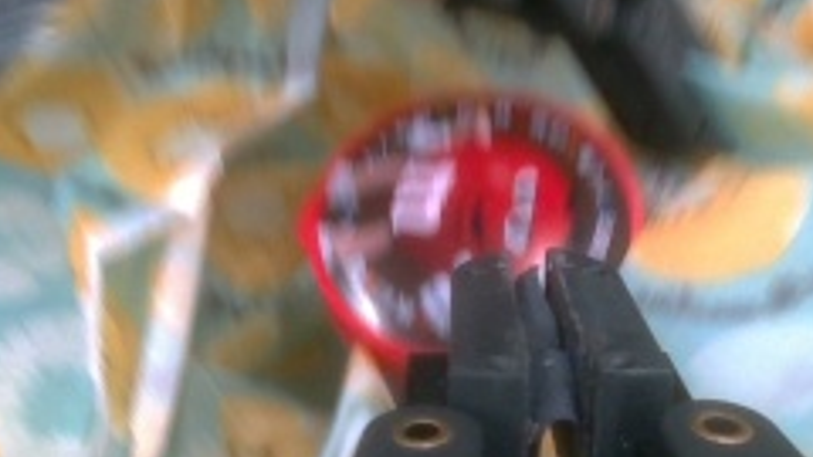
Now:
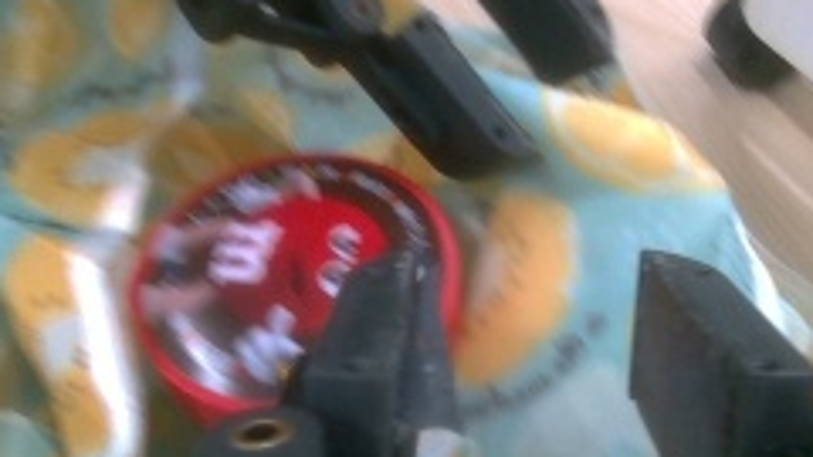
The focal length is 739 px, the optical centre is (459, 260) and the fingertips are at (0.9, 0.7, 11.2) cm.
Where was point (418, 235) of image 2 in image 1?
[603, 181]
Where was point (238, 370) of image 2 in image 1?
[420, 320]
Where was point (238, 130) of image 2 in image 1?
[398, 61]
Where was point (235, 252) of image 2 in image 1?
[412, 195]
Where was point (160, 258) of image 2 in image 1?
[333, 201]
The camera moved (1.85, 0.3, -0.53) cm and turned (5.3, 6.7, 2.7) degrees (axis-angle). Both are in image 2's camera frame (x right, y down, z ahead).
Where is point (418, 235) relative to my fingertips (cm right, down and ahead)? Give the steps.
Same point in image 1: (603, 181)
Lens distortion: small
Corrected for the turn = (603, 181) rotated by (-5.3, -6.7, -2.7) degrees = (512, 246)
Shift in x = 512 − 418 = 94 px
Pixels from centre = 512 − 459 = 53 px
Depth = (focal length × move right − pixels from centre × move ahead) ÷ shift = (739 × 1.85 − 53 × (-0.53)) ÷ 94 = (1367.15 − (-28.09)) ÷ 94 = 1395.24 ÷ 94 = 14.8 cm
Right of the camera = (x − centre x) × depth ÷ focal length = (418 − 459) × 14.8 ÷ 739 = -0.8 cm
Down from the camera = (y − centre y) × depth ÷ focal length = (235 − 260) × 14.8 ÷ 739 = -0.5 cm
Offset = (right, down, depth) − fingertips = (-0.8, -0.5, 14.8) − (0.9, 0.7, 11.2) = (-1.7, -1.2, 3.6) cm
Between the fingers? no
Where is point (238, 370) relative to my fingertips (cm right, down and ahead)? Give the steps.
Same point in image 1: (420, 320)
Lens distortion: small
Corrected for the turn = (420, 320) rotated by (-5.3, -6.7, -2.7) degrees = (336, 395)
Shift in x = 336 − 238 = 98 px
Pixels from centre = 336 − 459 = -123 px
Depth = (focal length × move right − pixels from centre × move ahead) ÷ shift = (739 × 1.85 − (-123) × (-0.53)) ÷ 98 = (1367.15 − 65.19) ÷ 98 = 1301.96 ÷ 98 = 13.3 cm
Right of the camera = (x − centre x) × depth ÷ focal length = (238 − 459) × 13.3 ÷ 739 = -4.0 cm
Down from the camera = (y − centre y) × depth ÷ focal length = (370 − 260) × 13.3 ÷ 739 = 2.0 cm
Offset = (right, down, depth) − fingertips = (-4.0, 2.0, 13.3) − (0.9, 0.7, 11.2) = (-4.9, 1.3, 2.1) cm
Between the fingers? no
